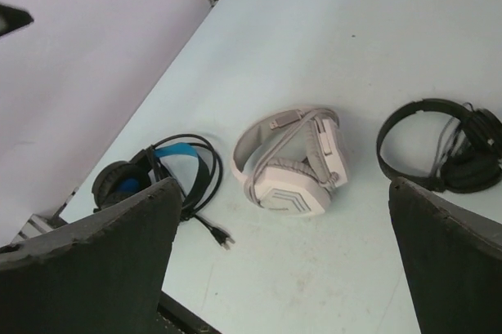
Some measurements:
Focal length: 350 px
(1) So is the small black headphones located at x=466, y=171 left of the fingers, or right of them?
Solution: right
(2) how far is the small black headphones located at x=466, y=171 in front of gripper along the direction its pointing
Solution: 16.0 cm
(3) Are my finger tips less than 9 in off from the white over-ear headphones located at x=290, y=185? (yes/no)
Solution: no
